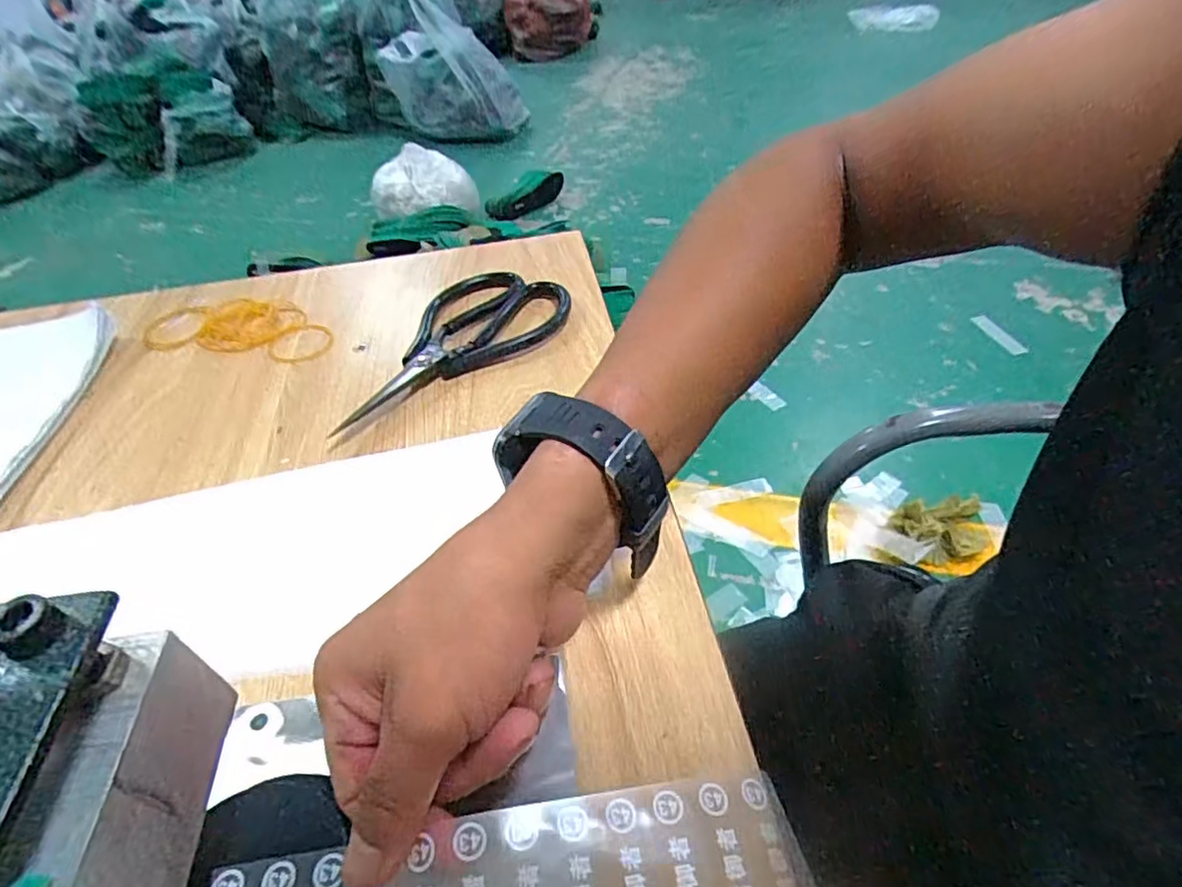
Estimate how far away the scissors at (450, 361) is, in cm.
41.8
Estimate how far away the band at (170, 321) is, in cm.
46.2
